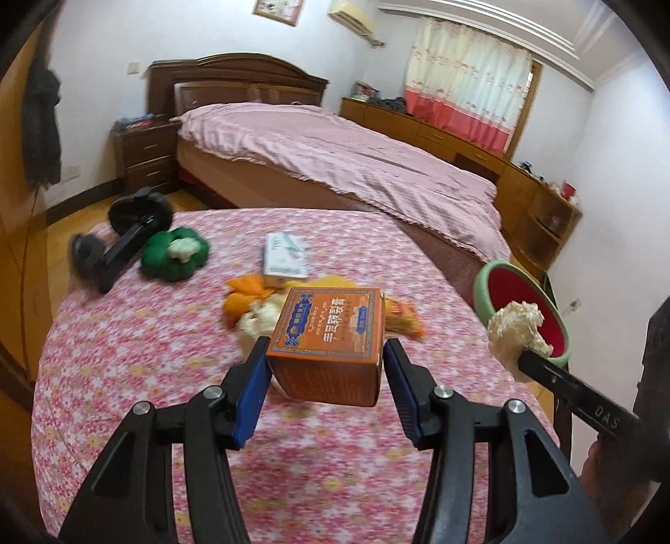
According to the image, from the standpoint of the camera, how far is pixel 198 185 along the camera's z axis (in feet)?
4.52

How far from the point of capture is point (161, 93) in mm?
1186

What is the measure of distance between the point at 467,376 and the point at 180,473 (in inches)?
11.80

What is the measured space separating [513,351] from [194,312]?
298mm

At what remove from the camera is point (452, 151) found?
2.54 meters

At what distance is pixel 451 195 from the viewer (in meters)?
1.03

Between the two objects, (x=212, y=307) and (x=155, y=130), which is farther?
(x=155, y=130)

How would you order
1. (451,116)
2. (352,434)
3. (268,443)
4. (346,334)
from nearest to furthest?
1. (346,334)
2. (268,443)
3. (352,434)
4. (451,116)

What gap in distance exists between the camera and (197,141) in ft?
3.91

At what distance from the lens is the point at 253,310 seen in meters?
0.22

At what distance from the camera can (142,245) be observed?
268mm

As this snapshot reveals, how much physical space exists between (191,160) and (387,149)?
4.218ft

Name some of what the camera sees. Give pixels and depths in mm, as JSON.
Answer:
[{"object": "black stand", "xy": [122, 243], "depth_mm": 232}, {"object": "orange box", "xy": [331, 343], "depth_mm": 102}, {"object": "green toy", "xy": [174, 253], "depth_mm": 250}, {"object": "round table", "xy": [126, 377], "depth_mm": 163}]

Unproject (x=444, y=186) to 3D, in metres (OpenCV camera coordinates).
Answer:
(0.553, -0.441, 1.122)

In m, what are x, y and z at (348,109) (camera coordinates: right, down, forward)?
(0.227, -2.277, 2.981)

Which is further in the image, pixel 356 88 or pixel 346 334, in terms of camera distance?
pixel 356 88

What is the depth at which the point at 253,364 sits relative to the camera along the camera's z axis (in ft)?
0.31
